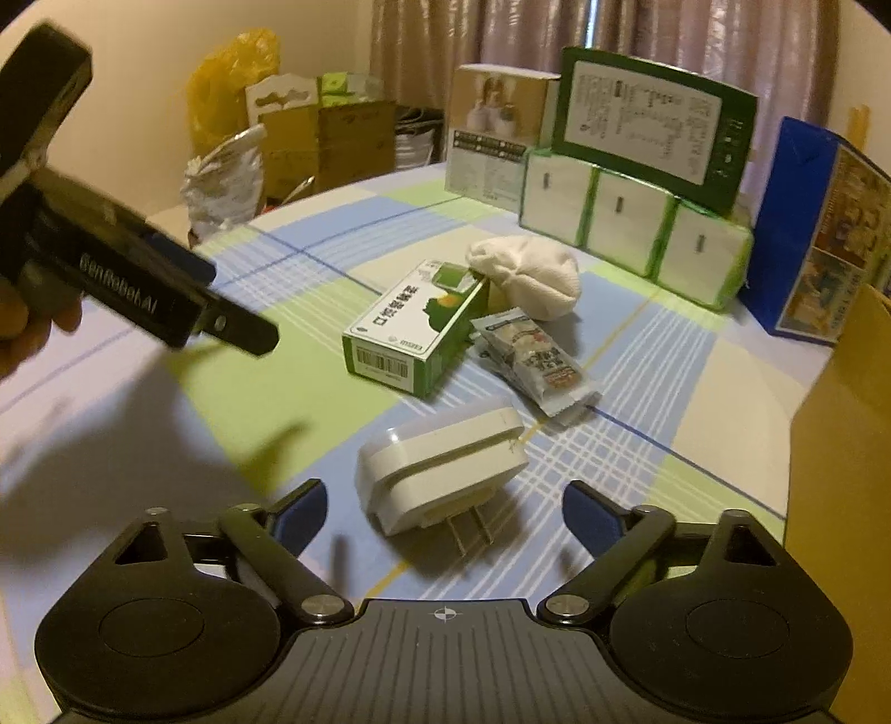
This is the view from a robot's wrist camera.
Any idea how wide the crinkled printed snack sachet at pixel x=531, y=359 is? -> My estimate is 38 mm.
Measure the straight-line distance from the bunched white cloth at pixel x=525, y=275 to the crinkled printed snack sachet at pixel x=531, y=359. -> Estimated: 64 mm.
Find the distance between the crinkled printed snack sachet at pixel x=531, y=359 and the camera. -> It's about 242 mm away.
